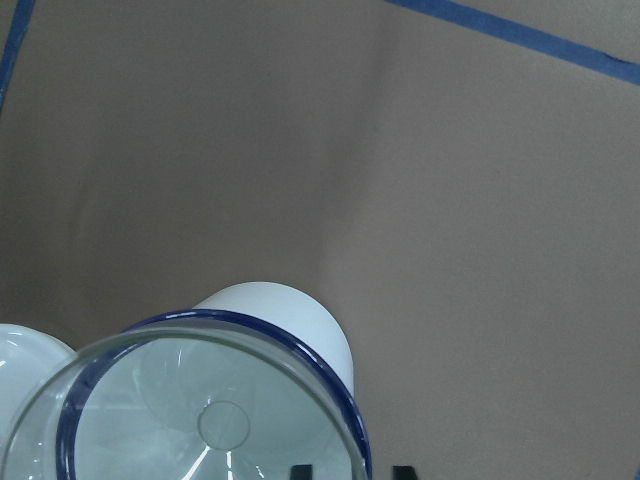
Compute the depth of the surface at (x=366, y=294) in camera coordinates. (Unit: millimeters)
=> 247 millimeters
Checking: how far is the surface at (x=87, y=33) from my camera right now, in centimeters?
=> 24.4 centimeters
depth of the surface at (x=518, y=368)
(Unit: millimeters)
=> 245 millimeters
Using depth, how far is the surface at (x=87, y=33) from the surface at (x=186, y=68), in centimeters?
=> 5.6 centimeters
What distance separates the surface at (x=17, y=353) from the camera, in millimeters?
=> 254 millimeters
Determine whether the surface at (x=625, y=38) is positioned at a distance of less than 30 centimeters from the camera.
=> Yep
